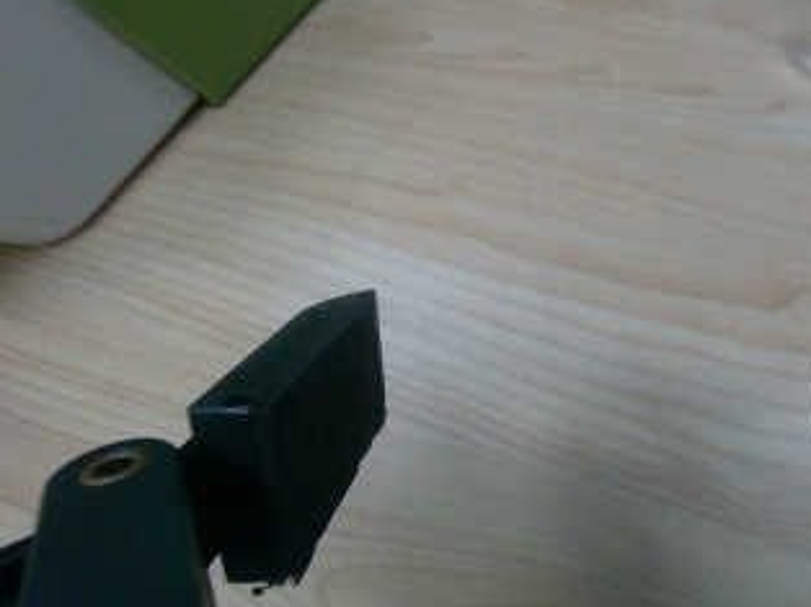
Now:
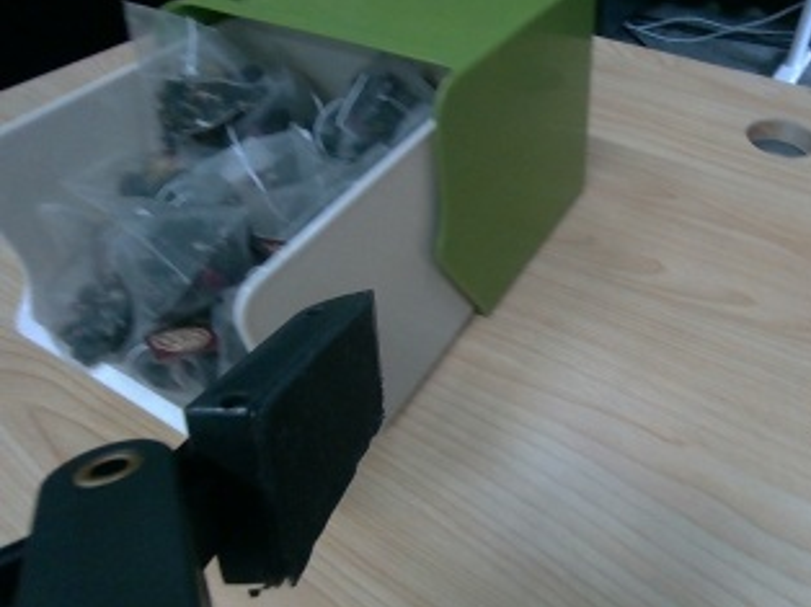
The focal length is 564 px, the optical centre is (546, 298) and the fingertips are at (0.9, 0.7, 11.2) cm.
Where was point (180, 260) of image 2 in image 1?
out of view
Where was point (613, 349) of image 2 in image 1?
[367, 118]
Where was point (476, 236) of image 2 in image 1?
out of view
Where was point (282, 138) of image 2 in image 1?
out of view
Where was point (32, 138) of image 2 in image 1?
out of view
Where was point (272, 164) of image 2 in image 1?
out of view
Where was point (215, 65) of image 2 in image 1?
out of view
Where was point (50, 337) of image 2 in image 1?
out of view
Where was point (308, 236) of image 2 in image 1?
out of view
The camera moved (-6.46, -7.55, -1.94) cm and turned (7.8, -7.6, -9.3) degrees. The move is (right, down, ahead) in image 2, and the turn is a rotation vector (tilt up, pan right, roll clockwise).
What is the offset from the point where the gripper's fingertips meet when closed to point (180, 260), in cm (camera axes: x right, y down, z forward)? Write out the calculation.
Same point in image 1: out of view, so can't triangulate
Depth by eye ≈ 18.4 cm
Right of the camera ≈ -12.1 cm
Down from the camera ≈ -1.3 cm
Offset = (right, down, depth) − fingertips = (-12.1, -1.3, 18.4) − (0.9, 0.7, 11.2) = (-13.0, -2.0, 7.2) cm
Is that point where the fingertips would close? no
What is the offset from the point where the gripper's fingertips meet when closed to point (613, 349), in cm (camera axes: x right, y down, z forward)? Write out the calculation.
Same point in image 1: (367, 118)
Lens distortion: small
Without the rotation = (367, 118) rotated by (-7.8, 7.6, 9.3) degrees = (474, 184)
Shift in y = 184 − 349 = -165 px
Pixels from centre = 184 − 298 = -114 px
Depth = (focal length × move down − pixels from centre × move ahead) ÷ shift = (564 × (-7.55) − (-114) × (-1.94)) ÷ (-165) = (-4258.2 − 221.16) ÷ (-165) = -4479.36 ÷ (-165) = 27.1 cm
Right of the camera = (x − centre x) × depth ÷ focal length = (613 − 546) × 27.1 ÷ 564 = 3.2 cm
Down from the camera = (y − centre y) × depth ÷ focal length = (349 − 298) × 27.1 ÷ 564 = 2.5 cm
Offset = (right, down, depth) − fingertips = (3.2, 2.5, 27.1) − (0.9, 0.7, 11.2) = (2.3, 1.8, 15.9) cm
Is that point where the fingertips would close? no
